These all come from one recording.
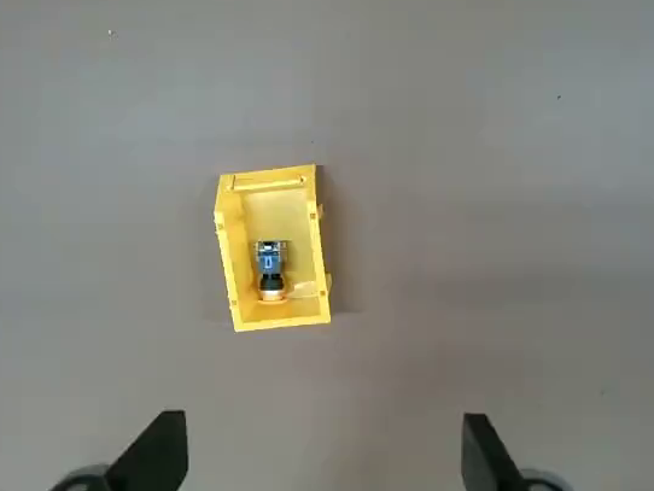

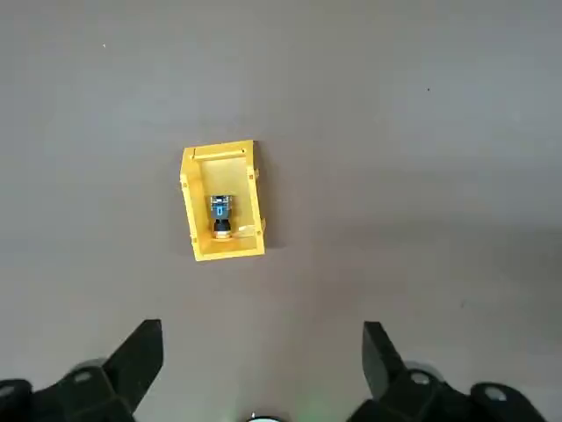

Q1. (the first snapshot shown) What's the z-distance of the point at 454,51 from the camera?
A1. 54.7cm.

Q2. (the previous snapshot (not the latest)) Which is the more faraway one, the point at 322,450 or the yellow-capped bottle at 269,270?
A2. The point at 322,450.

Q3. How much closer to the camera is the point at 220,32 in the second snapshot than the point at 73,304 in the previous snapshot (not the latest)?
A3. 9.6cm.

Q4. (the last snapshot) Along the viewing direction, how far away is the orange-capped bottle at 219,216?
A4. 56.4cm.

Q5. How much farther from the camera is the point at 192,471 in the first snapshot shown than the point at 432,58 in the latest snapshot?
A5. 12.7cm.

